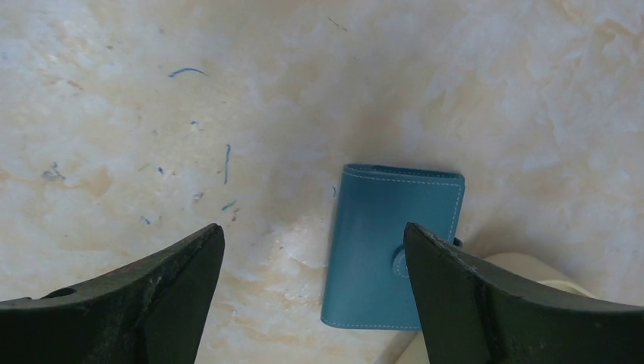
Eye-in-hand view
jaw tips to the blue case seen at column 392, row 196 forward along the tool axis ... 38 millimetres
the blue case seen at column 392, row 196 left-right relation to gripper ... right
